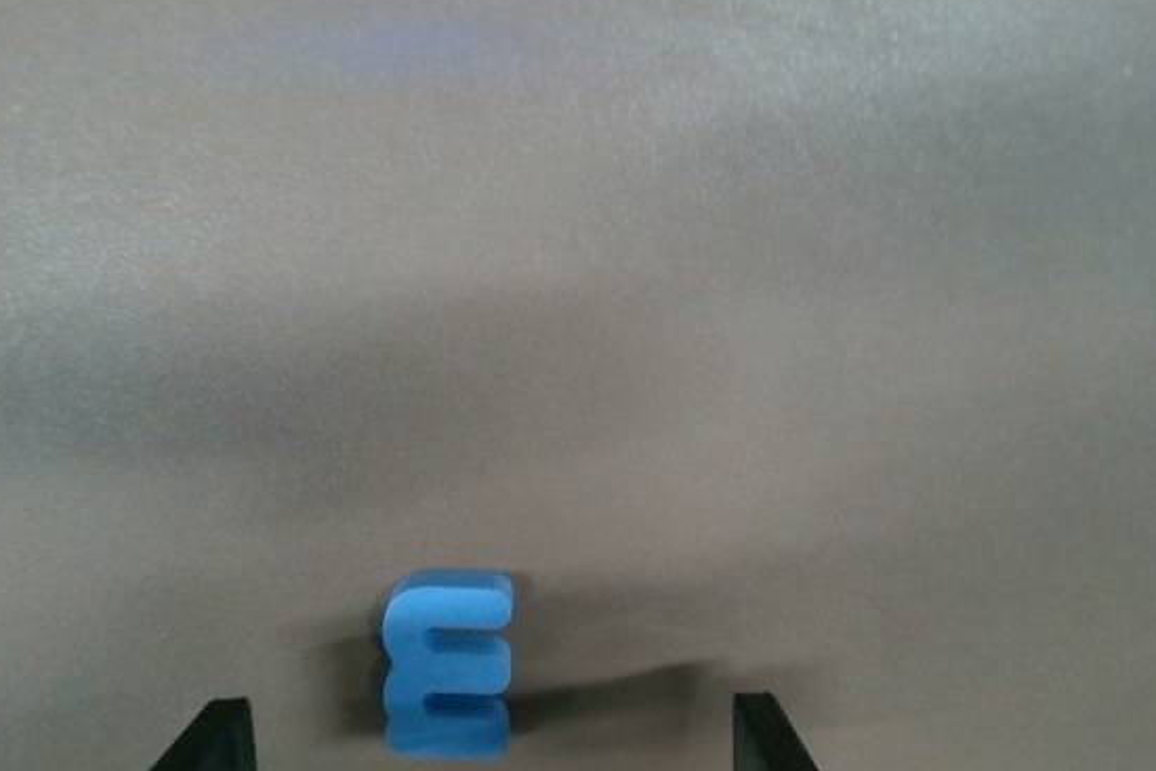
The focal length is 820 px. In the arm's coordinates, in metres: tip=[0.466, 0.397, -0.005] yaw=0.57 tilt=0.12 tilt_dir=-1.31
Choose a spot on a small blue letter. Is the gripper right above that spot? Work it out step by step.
Small blue letter: pixel (448, 679)
Going straight down, the gripper lands at: (495, 706)
Gap right in the image ≈ -0.007 m
Gap up in the image ≈ 0.011 m
Image right, in the arm's axes = (cos(yaw), sin(yaw)) = (cos(0.57), sin(0.57)) = (0.842, 0.540)
Image up, in the arm's axes = (-sin(yaw), cos(yaw)) = (-0.540, 0.842)
Move = gap right × image right + gap up × image up = -0.007 × (0.842, 0.540) + 0.011 × (-0.540, 0.842) = (-0.012, 0.005) m
Target = tip + move = (0.466, 0.397) + (-0.012, 0.005) = (0.454, 0.402) m
Length of the move = √((-0.012)² + 0.005²) = 0.013 m
Lined up (within 0.02 m)? 0.013 < 0.02, so yes
